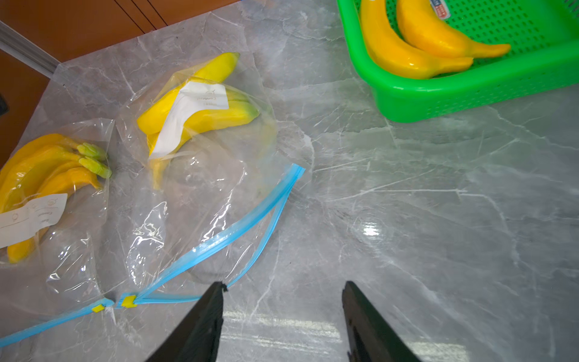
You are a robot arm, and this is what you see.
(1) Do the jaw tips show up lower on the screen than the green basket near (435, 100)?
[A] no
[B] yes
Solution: B
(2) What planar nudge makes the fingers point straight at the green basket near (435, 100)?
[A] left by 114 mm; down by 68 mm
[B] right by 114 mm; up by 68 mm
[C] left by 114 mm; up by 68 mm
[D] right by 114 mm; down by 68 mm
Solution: B
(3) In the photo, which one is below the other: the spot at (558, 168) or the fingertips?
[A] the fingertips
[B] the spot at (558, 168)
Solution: A
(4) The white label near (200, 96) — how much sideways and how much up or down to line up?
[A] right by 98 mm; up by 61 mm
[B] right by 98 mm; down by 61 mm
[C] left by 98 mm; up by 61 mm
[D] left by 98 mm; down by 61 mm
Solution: C
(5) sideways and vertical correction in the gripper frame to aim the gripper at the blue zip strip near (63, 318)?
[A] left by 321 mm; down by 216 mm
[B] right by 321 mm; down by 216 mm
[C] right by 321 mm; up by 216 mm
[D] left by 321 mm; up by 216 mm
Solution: A
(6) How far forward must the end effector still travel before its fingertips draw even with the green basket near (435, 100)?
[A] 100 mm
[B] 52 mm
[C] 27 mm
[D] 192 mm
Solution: A
